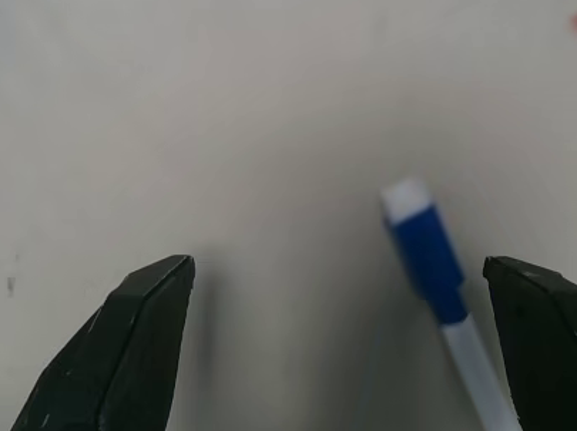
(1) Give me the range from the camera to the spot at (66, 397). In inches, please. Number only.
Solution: 3.0
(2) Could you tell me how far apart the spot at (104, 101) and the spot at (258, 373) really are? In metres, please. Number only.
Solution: 0.085
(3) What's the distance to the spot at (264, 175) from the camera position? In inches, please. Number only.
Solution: 6.0
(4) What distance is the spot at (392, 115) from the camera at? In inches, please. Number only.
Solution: 6.1
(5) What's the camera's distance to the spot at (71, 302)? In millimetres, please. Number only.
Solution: 152
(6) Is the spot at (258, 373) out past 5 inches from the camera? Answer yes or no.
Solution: yes
